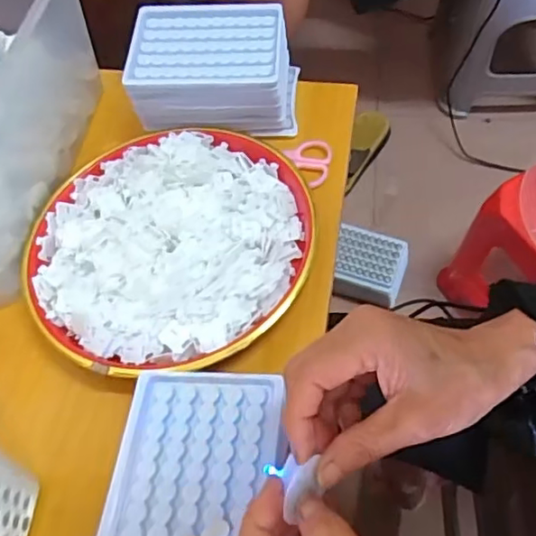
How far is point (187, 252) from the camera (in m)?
0.44
